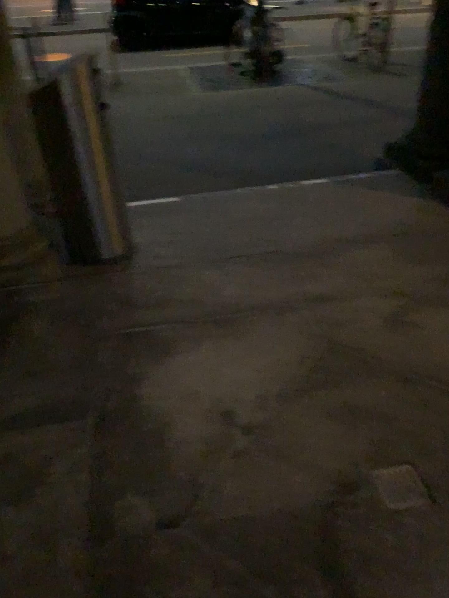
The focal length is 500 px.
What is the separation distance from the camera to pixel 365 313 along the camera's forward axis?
227 cm

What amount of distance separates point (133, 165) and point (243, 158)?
1009mm

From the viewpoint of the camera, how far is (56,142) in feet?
7.72

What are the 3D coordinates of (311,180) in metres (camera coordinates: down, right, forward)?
(-0.89, 0.65, 3.71)

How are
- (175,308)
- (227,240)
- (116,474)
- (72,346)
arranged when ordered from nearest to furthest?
(116,474)
(72,346)
(175,308)
(227,240)

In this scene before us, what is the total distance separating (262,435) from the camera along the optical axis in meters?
1.75

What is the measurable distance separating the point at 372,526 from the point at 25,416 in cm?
126

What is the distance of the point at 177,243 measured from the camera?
9.54ft

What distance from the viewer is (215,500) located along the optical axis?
1.54m

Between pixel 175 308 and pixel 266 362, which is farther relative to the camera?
pixel 175 308

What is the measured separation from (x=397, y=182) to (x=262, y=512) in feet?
8.77

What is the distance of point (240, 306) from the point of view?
2372mm

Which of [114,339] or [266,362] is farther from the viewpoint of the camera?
[114,339]

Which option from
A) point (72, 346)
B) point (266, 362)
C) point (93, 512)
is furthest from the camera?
point (72, 346)

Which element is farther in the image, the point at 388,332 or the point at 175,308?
the point at 175,308

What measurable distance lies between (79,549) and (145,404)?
0.56 meters

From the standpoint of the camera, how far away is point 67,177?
96.3 inches

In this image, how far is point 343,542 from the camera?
1.42 m

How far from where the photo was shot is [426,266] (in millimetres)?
2561

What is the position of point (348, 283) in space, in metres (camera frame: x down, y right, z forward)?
(-0.08, 0.62, 2.48)

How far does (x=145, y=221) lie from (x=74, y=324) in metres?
1.06

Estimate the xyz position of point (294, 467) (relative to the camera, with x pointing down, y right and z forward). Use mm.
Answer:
(552, 230, 1627)

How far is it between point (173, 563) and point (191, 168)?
138 inches
